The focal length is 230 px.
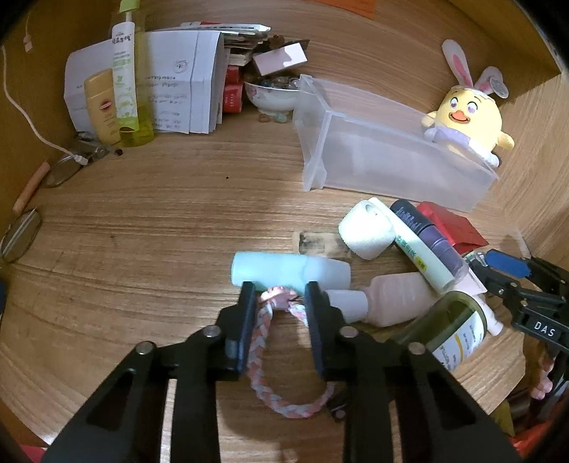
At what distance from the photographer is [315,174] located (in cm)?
19.3

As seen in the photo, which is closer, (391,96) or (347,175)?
(347,175)

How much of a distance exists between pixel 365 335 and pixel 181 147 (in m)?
0.25

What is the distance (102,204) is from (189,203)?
0.09 meters

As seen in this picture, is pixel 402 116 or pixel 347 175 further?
pixel 402 116

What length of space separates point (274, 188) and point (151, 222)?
4.24 inches

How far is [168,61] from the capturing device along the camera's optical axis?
0.17 meters

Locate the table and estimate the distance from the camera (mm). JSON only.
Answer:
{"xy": [152, 251], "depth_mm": 135}

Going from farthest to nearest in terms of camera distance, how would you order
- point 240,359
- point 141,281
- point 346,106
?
point 346,106 → point 141,281 → point 240,359

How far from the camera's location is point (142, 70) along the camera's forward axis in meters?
0.17

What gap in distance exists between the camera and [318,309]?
0.09 metres

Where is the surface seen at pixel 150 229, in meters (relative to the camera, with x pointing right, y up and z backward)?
(-0.100, 0.002, -0.147)

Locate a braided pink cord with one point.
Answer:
(255,366)

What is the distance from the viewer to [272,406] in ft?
0.28

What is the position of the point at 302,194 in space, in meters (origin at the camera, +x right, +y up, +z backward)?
(0.016, 0.032, -0.199)

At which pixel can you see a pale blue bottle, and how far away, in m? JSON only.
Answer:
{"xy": [277, 272], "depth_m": 0.127}

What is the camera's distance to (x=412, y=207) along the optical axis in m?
0.17

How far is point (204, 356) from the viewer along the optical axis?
0.06 m

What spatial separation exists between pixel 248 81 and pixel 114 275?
0.29 meters

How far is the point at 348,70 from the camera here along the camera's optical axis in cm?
32.3
